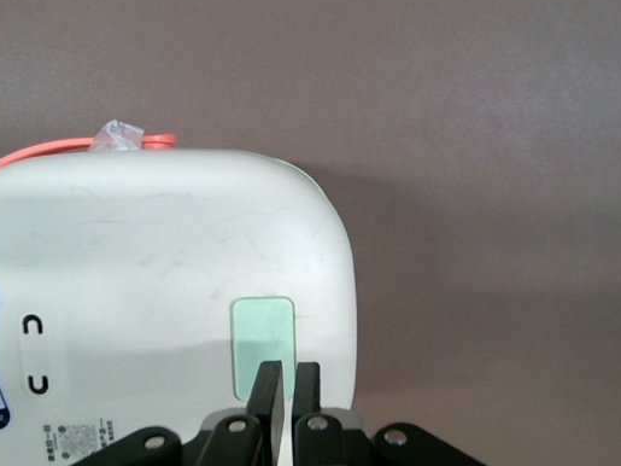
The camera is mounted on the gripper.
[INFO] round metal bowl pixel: Not found
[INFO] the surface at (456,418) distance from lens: 39 cm
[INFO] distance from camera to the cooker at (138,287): 19 cm
